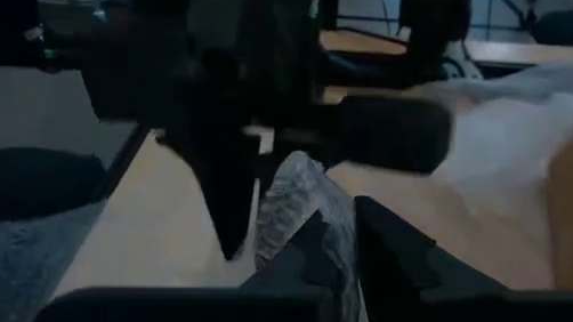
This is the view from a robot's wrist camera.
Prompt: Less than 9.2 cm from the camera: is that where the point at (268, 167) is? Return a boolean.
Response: false

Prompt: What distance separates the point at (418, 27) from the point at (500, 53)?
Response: 19.0 cm

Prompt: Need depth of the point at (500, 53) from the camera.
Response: 56.7 cm

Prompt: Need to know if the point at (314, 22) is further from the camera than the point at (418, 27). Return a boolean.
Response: false

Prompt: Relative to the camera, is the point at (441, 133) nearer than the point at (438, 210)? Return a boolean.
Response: true

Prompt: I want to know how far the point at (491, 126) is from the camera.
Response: 39.2 cm

